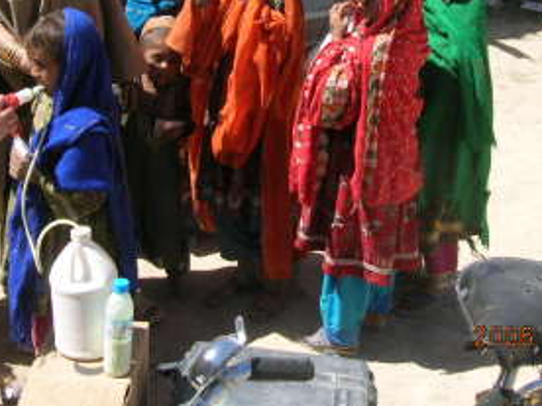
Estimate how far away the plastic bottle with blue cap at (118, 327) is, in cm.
224.4
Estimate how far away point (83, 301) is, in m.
2.334
